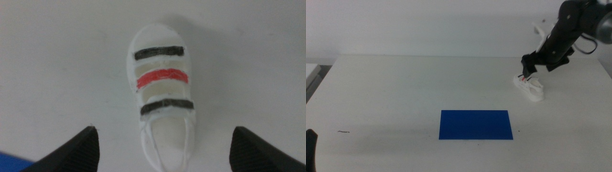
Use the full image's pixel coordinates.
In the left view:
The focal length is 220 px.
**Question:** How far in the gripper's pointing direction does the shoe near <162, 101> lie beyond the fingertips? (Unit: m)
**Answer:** around 0.059 meters

